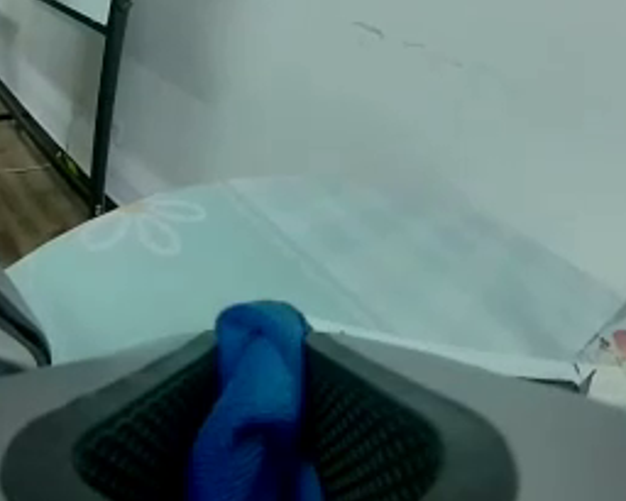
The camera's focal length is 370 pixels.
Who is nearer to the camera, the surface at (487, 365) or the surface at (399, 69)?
the surface at (487, 365)
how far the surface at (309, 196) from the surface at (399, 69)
340 mm
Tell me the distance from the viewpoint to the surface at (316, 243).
441 mm
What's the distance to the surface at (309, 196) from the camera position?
520 mm
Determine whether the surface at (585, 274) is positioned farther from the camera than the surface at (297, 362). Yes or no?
yes
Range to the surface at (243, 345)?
110 mm
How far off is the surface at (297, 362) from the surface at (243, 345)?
16 mm
